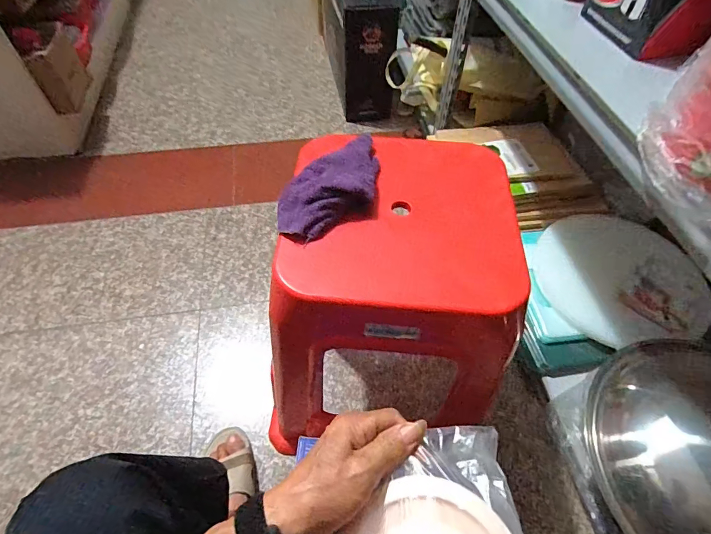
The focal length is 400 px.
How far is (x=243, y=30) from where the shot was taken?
1.842 meters

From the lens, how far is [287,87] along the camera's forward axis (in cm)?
157.3

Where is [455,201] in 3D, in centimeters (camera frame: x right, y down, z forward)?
(13.5, -8.8, 54.3)

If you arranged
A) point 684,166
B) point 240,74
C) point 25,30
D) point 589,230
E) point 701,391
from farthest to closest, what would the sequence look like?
point 240,74 → point 25,30 → point 589,230 → point 701,391 → point 684,166

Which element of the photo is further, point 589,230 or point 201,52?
point 201,52

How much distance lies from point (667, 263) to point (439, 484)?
856 millimetres

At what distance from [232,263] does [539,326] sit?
758 millimetres

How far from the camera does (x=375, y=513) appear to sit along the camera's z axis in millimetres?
316

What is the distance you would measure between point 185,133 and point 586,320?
1334 mm

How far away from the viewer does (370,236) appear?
0.515 meters

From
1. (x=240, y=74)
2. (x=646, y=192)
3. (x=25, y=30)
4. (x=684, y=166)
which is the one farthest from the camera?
(x=240, y=74)

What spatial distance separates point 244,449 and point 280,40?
1779mm

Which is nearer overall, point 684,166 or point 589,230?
point 684,166

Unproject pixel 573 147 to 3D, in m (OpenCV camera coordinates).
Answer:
(0.623, -0.340, 1.154)

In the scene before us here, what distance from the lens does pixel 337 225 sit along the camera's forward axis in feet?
1.654

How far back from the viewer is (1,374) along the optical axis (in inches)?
34.30

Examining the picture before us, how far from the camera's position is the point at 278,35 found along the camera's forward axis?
187.4 centimetres

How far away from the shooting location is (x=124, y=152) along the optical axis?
1339 millimetres

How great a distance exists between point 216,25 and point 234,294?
4.848ft

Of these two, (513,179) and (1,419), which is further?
(513,179)

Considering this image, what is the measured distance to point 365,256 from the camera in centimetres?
50.6

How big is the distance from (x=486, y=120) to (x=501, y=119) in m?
0.047

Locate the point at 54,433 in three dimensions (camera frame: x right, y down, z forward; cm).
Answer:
(-60.8, 33.5, 81.5)
